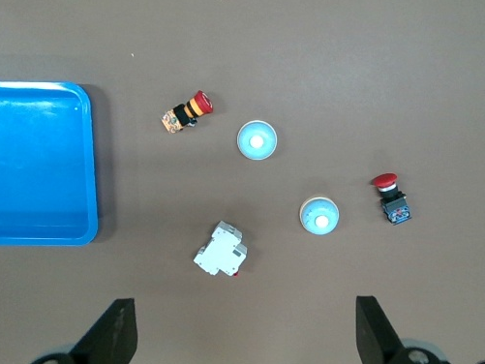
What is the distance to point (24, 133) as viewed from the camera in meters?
0.637

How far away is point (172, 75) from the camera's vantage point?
60.2 cm

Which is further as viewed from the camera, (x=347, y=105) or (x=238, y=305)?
(x=238, y=305)

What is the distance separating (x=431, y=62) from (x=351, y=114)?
0.148 meters

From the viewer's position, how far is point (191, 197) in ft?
2.098

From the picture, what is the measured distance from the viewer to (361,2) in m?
0.554

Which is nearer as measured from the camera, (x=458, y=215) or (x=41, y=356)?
(x=458, y=215)

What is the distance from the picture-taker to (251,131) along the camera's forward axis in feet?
1.898

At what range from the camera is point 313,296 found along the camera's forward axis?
2.153 ft

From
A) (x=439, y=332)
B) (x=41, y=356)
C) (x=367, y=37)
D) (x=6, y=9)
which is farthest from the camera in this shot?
(x=41, y=356)

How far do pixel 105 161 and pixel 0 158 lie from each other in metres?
0.177

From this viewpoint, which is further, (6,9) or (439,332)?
(439,332)

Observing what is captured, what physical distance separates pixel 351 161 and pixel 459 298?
31.3cm

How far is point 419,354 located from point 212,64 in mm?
553

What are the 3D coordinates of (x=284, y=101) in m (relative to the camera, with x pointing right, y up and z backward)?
(0.069, 0.130, -0.595)

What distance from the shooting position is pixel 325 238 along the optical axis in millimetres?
634

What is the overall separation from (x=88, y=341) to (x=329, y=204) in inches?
20.09

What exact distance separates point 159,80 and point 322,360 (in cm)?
56.4

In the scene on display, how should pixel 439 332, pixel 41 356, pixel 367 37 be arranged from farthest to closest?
pixel 41 356 → pixel 439 332 → pixel 367 37

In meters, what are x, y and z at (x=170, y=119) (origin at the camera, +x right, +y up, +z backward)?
(-0.110, 0.097, -0.586)

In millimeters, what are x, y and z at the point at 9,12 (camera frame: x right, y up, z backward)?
(-367, 267, -604)

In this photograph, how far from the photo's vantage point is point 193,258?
661 millimetres

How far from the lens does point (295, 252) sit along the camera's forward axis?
2.111 feet
